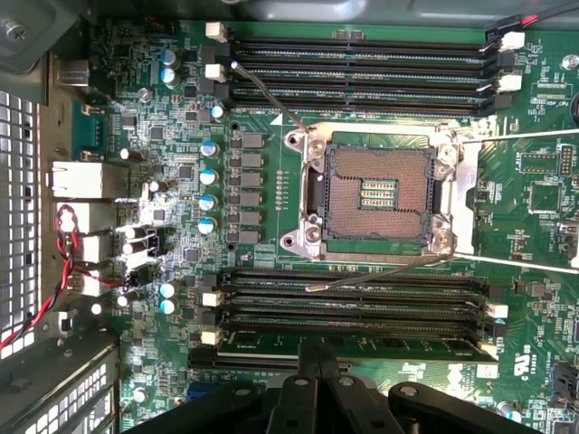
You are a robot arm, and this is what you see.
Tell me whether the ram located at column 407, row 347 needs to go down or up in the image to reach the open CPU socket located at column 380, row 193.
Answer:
up
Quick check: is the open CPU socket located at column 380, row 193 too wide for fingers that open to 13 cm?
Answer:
no
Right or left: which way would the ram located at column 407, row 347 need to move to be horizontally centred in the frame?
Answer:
left
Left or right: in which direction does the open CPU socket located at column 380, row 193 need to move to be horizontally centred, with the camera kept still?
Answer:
left
